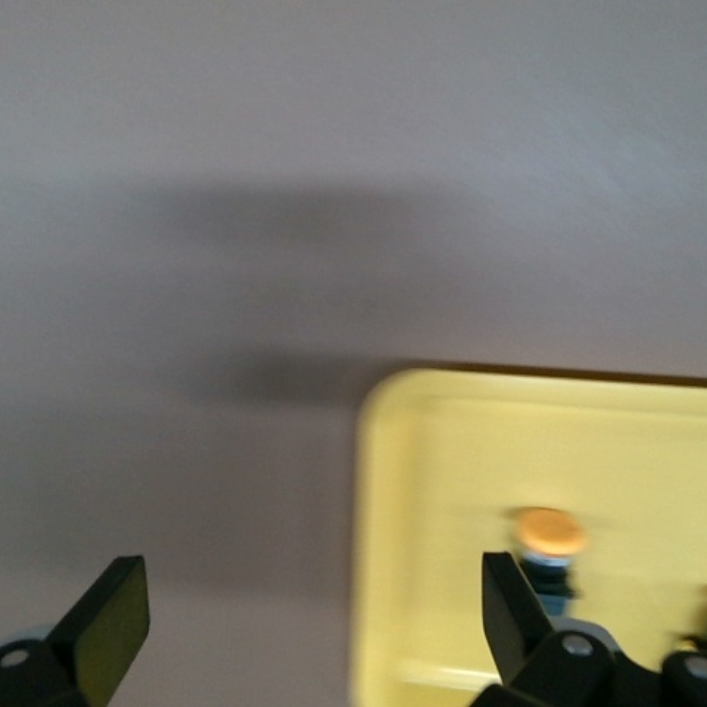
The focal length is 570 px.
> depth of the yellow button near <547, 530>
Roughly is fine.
34 centimetres
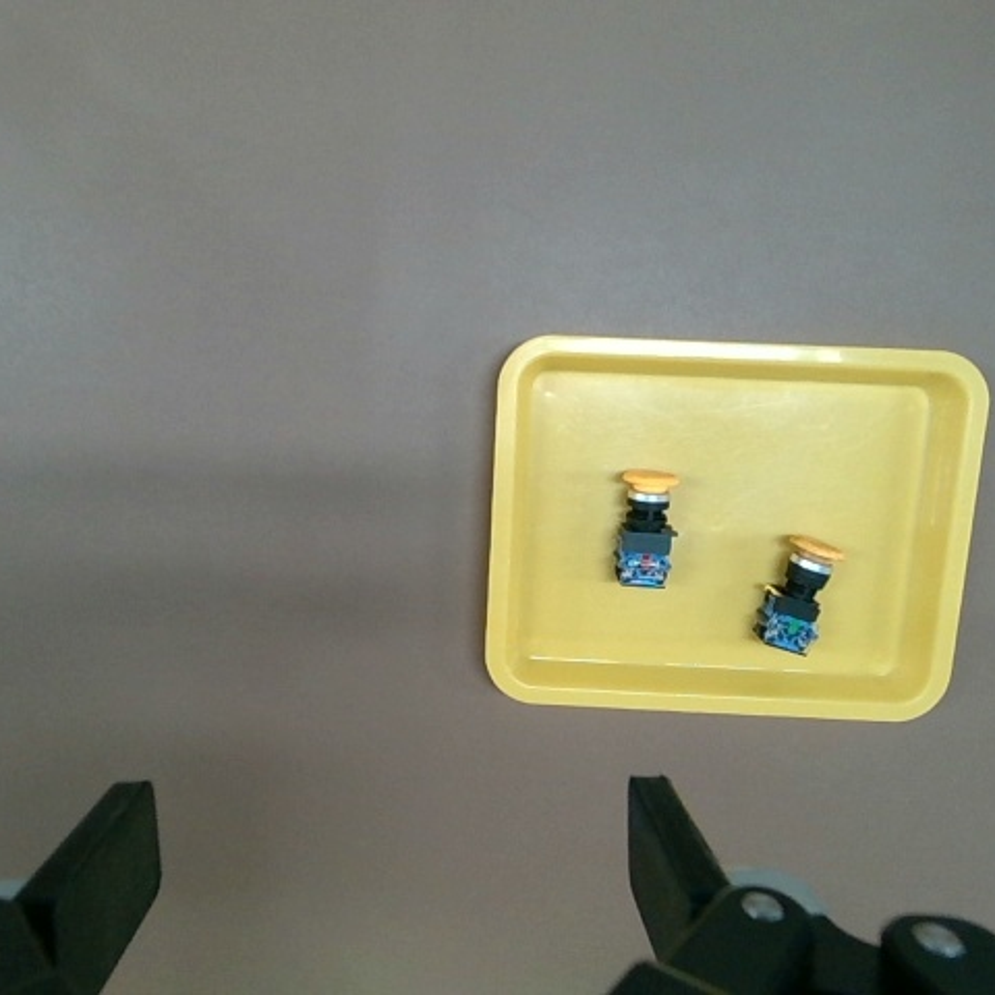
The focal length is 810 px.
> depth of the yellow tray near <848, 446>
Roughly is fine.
57 centimetres
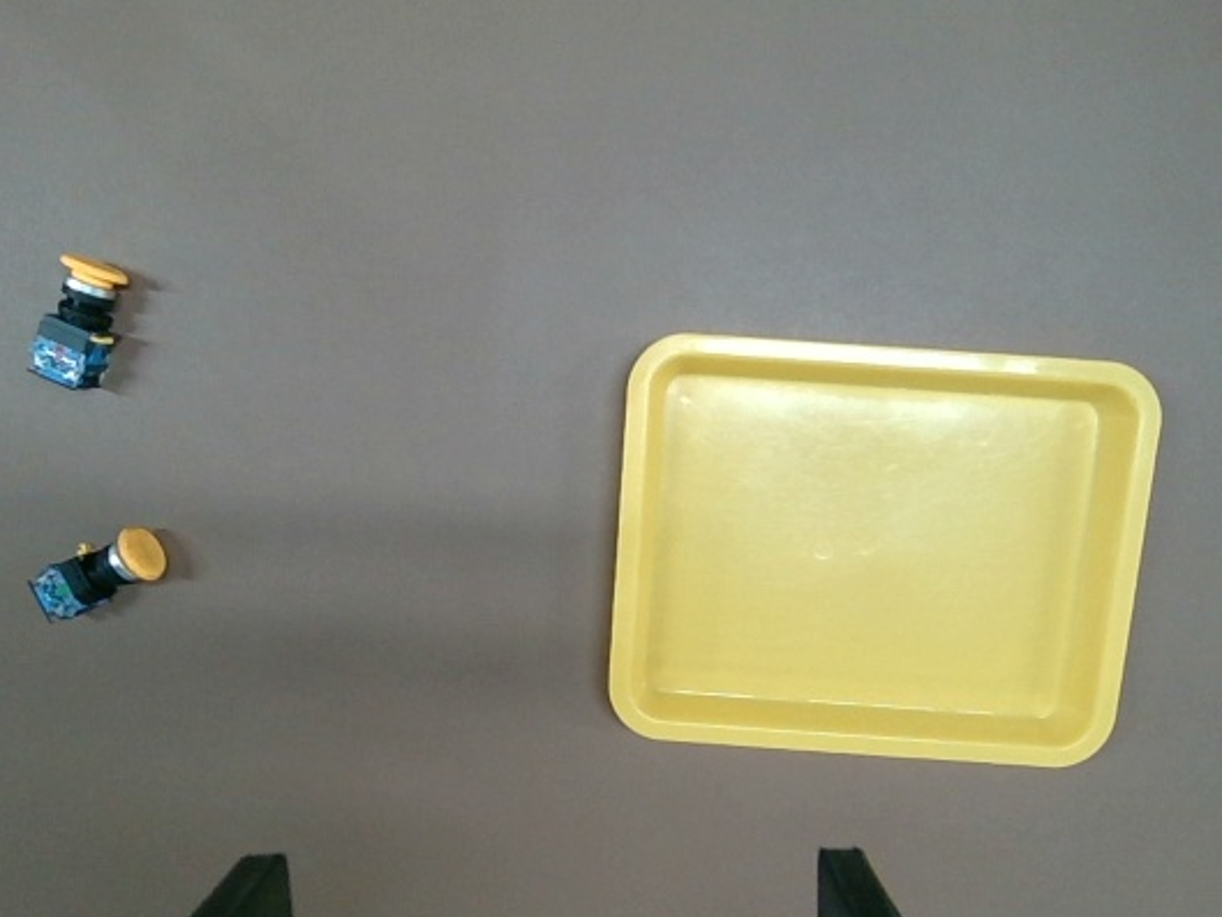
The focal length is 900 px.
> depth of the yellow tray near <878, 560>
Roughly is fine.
60 centimetres
